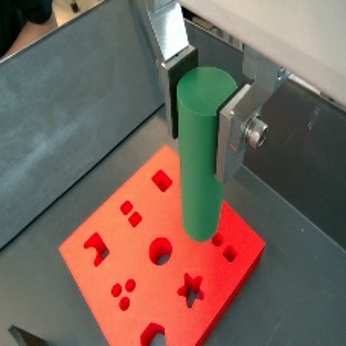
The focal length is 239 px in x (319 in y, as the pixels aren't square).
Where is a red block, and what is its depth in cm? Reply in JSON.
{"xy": [109, 229], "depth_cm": 38.0}
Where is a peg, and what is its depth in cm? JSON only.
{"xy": [203, 153], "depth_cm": 13.1}
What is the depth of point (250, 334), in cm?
34.7
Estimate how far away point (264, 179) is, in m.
0.458
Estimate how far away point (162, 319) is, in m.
0.316
